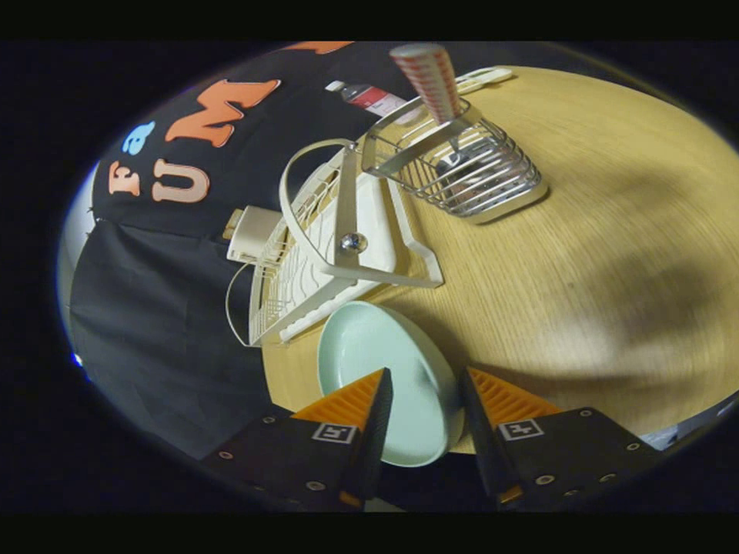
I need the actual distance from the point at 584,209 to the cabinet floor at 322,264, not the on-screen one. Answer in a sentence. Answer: I'd need a view that shows the cabinet floor, and this one doesn't.
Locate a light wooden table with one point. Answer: 608,254
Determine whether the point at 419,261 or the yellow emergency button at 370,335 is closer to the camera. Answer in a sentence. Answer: I can't answer that: there isn't a yellow emergency button in the photo.
